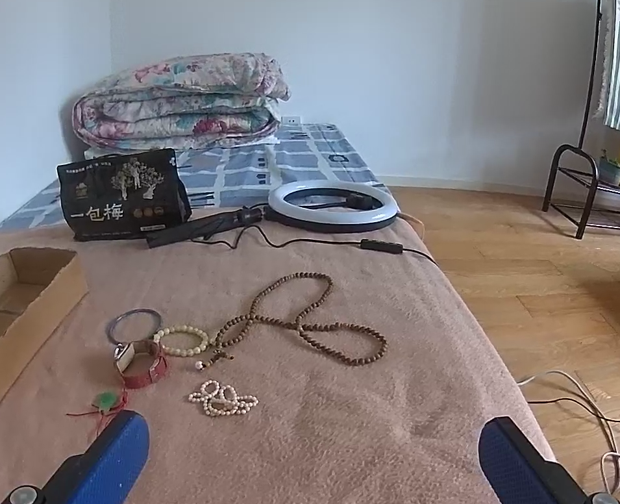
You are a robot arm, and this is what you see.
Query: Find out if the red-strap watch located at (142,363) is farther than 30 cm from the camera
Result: Yes
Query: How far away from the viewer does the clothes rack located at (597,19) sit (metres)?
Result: 1.191 m from the camera.
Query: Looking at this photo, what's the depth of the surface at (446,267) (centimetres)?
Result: Its depth is about 125.2 cm.
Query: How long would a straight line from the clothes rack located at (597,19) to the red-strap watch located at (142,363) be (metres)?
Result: That's roughly 2.016 m.
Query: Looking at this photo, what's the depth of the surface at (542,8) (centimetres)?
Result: It's roughly 150.9 cm from the lens.
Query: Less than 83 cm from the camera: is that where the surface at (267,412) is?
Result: Yes
